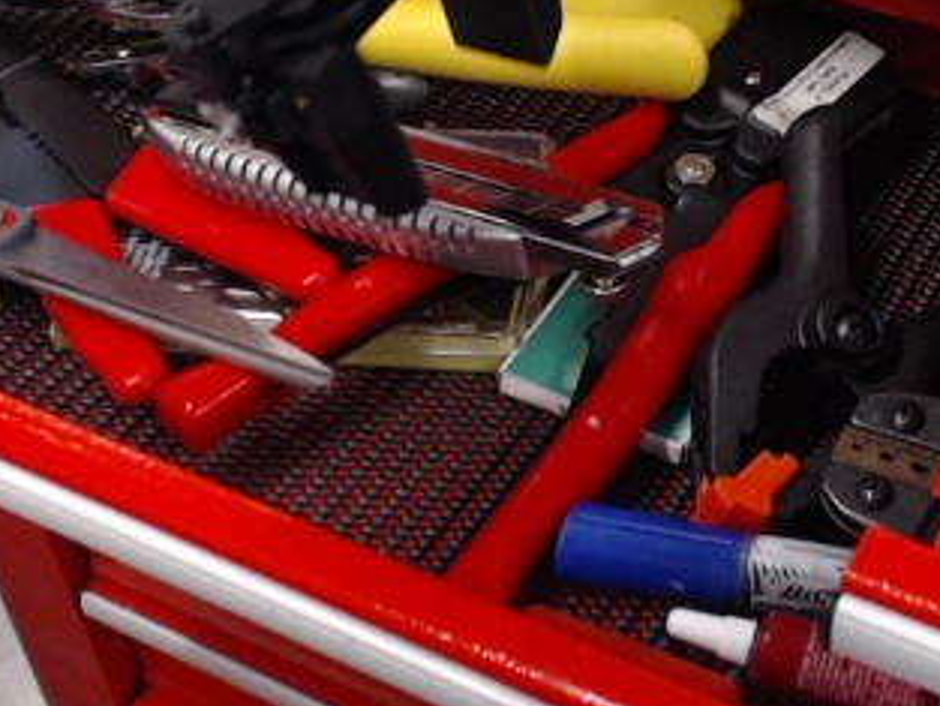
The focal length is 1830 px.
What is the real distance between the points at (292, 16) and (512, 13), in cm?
7.0
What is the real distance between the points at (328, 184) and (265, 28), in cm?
5.0
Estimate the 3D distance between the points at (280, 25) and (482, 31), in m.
0.079
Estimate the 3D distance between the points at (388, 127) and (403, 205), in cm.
1.9
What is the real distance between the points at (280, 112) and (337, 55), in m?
0.016
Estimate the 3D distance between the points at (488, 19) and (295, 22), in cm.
7.2
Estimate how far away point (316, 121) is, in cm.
35.0
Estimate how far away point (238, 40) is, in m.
0.342
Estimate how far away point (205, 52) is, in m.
0.333
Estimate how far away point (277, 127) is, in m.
0.349
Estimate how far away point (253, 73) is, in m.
0.347
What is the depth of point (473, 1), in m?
0.408
